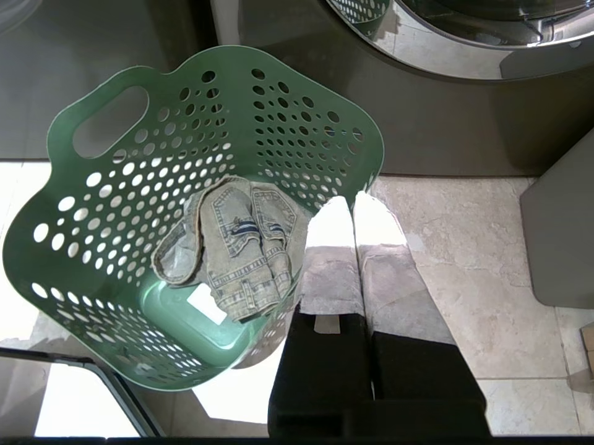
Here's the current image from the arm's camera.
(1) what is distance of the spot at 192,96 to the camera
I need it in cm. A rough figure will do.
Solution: Around 53 cm
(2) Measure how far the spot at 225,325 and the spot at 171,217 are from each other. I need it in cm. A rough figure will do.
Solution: Around 20 cm
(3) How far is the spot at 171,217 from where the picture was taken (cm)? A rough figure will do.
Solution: Around 65 cm
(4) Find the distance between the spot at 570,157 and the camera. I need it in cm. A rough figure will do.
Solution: Around 61 cm
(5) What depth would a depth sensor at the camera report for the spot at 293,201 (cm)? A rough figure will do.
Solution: Around 74 cm
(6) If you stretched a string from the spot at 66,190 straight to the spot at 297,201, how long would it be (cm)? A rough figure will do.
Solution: Around 38 cm
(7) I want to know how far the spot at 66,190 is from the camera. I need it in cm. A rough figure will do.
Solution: Around 45 cm
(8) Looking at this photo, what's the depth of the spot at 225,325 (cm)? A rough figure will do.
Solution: Around 67 cm
